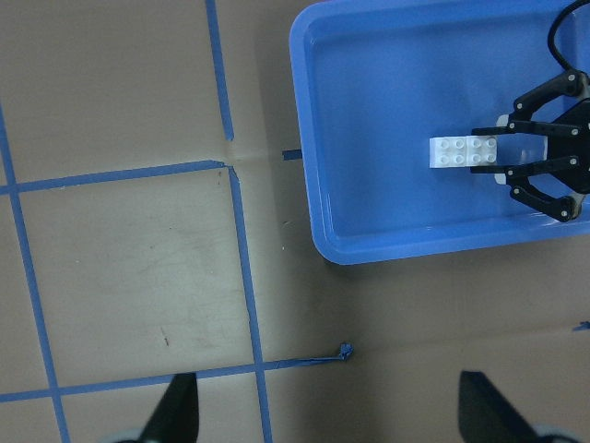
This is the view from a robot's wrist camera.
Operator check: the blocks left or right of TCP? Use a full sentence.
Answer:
From the hand's current position, the blocks are to the right.
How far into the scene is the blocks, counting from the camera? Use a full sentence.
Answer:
The camera's distance to the blocks comes out to 45.2 cm.
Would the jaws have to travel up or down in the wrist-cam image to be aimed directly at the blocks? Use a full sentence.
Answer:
In my own camera frame, to point at the blocks I have to go up.
